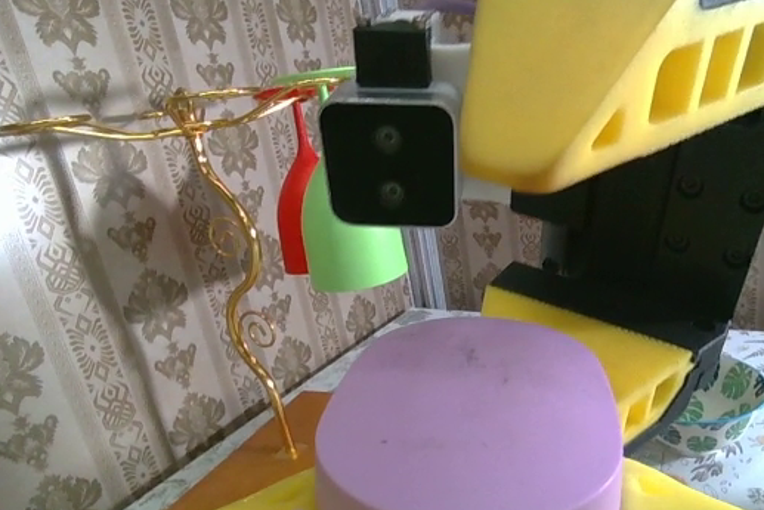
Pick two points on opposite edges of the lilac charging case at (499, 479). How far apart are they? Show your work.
Actual span ≈ 3.4 cm
Endpoints: (316, 479), (621, 479)
Apparent span = 621 - 316 = 305 px
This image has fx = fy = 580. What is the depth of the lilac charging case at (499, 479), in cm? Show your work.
Distance = focal length · actual span / apparent span = 580 · 3.4 / 305 = 6.5 cm
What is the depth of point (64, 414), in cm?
49.2
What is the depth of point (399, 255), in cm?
48.8
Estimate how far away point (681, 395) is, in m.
0.148
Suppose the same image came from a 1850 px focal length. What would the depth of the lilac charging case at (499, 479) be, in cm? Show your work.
Distance = focal length · actual span / apparent span = 1850 · 3.4 / 305 = 20.6 cm
